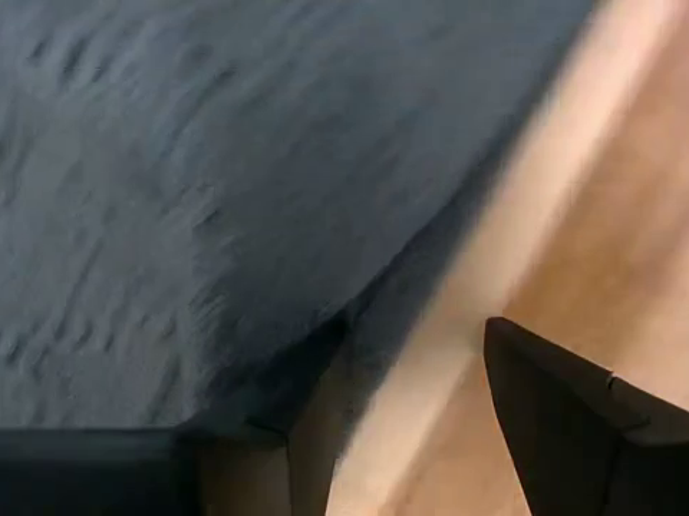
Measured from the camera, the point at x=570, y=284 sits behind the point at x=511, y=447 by 2 cm.
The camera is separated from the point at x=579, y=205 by 11 cm.
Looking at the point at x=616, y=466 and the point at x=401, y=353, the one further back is the point at x=401, y=353.
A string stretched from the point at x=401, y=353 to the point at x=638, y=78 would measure 9 cm.
